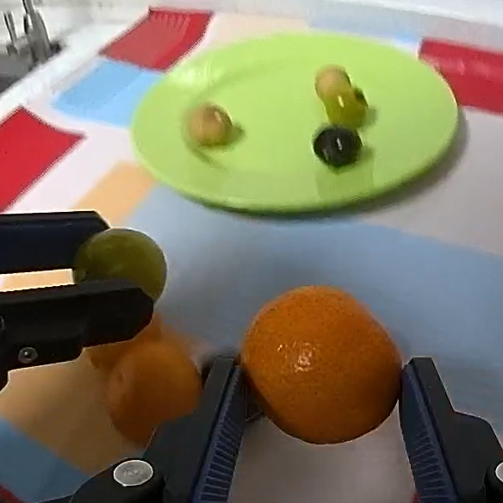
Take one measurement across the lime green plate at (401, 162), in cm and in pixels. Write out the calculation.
Real size ≈ 21.8 cm
Edges: (130, 123), (461, 123)
Size in the image = 461 − 130 = 331 px
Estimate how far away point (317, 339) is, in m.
0.114
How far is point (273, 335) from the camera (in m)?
0.117
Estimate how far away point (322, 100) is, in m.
0.355
